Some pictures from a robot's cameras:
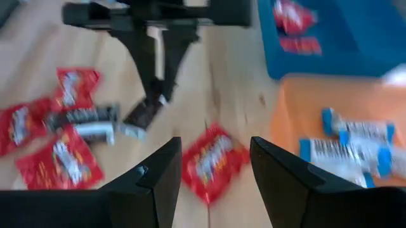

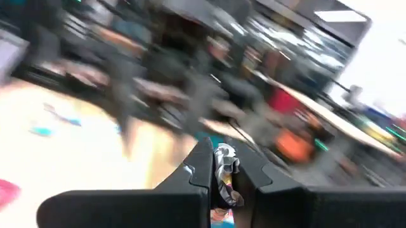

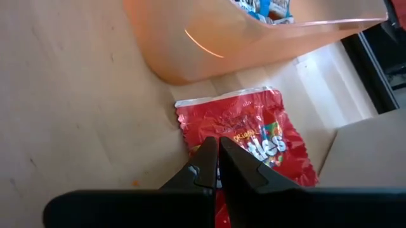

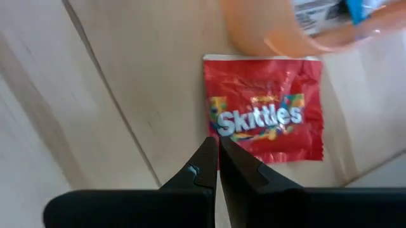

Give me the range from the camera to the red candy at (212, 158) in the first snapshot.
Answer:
23.9 cm or so.
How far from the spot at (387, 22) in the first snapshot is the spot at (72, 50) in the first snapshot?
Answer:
Estimated: 50.1 cm.
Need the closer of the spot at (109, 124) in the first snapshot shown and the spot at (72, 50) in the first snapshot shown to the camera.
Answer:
Looks like the spot at (109, 124) in the first snapshot shown.
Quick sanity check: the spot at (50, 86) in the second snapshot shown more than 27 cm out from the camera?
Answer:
Yes
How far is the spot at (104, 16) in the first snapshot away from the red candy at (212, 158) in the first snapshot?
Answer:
I'd say 18.8 cm.
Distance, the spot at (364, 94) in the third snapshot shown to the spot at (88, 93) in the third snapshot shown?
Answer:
They're about 29.1 cm apart.
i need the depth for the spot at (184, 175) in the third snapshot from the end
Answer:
6.6 cm, roughly.
